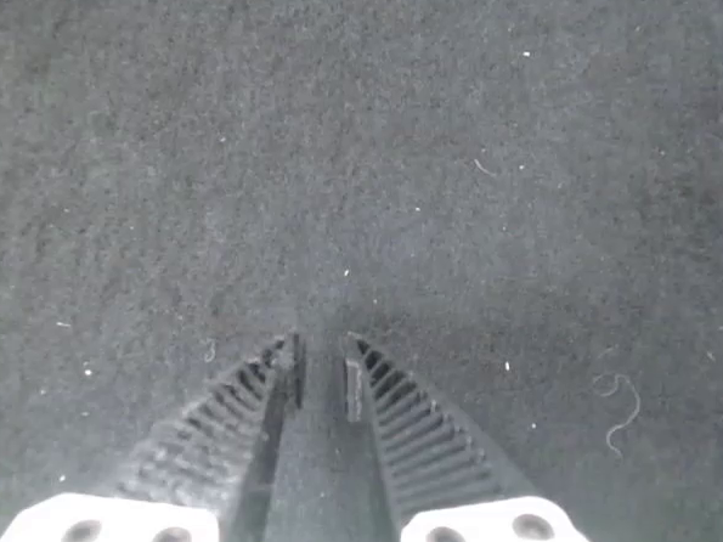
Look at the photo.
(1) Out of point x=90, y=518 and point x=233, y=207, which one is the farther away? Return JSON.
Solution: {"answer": "point x=233, y=207"}
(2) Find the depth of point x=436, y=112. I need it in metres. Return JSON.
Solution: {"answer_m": 0.150}
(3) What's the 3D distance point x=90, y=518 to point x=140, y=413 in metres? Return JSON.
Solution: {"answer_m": 0.062}
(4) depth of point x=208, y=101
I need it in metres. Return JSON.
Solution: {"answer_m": 0.147}
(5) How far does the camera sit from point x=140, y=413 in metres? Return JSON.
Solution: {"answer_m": 0.138}
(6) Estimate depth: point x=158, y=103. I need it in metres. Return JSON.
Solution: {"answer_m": 0.147}
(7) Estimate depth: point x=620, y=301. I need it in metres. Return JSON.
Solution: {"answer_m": 0.147}
